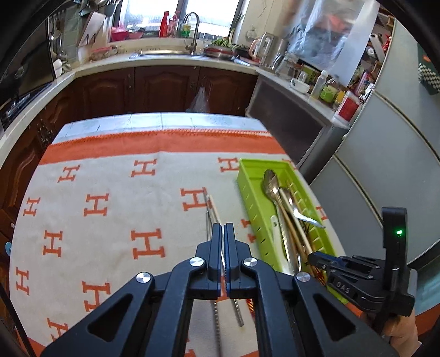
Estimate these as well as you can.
Could you tell me how far apart the tray @ (250, 198) and the sink counter @ (165, 57) really are? Use a full sentence.
The vector from the tray @ (250, 198) to the sink counter @ (165, 57) has a length of 84.9 cm.

Let me know the depth of the sink counter @ (165, 57). Use a full sentence.
The sink counter @ (165, 57) has a depth from the camera of 65.0 cm.

depth from camera for the tray @ (250, 198)
Use a full sentence.
The camera sees the tray @ (250, 198) at a depth of 26.7 cm.

Give the 3D distance separating the point at (190, 244) and the wooden chopstick @ (215, 206). Use a full sentence.
The real-world distance between the point at (190, 244) and the wooden chopstick @ (215, 206) is approximately 7.8 cm.

